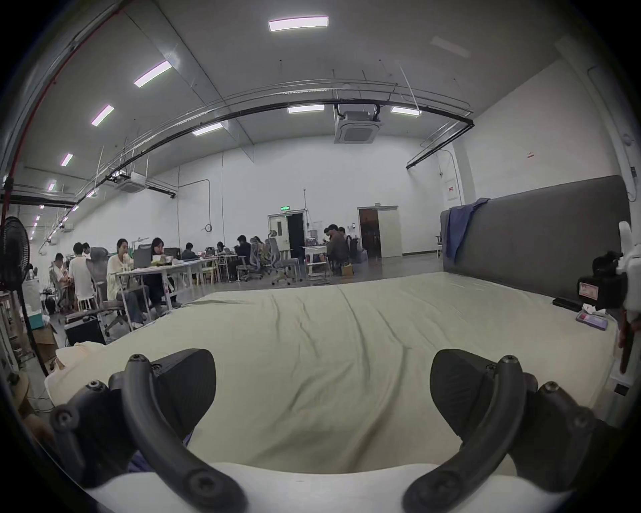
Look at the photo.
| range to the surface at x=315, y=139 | 6.9 m |
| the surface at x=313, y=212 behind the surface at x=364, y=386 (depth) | 6.8 m |
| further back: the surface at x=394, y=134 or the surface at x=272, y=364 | The surface at x=394, y=134 |
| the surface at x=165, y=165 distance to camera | 6.3 m |
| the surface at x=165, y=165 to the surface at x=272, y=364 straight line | 10.3 m |
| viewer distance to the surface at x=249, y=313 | 0.9 m |
